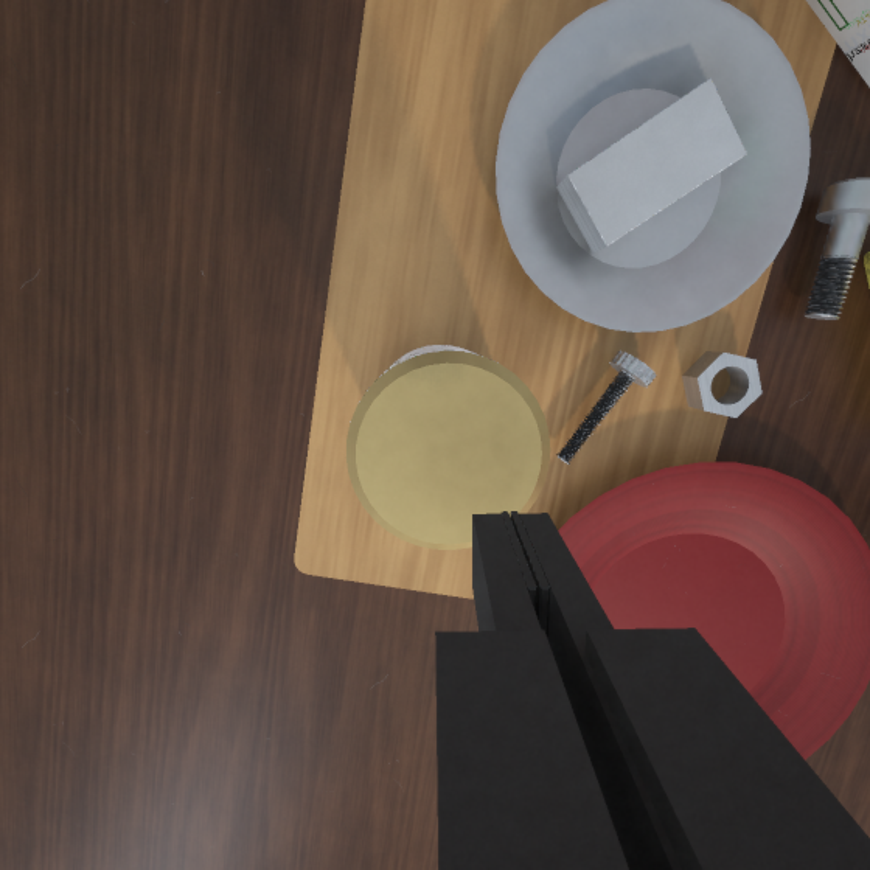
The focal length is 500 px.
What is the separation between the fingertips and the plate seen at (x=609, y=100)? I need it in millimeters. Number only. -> 236
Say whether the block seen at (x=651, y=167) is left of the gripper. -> No.
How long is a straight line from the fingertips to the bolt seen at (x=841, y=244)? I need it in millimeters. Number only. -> 247
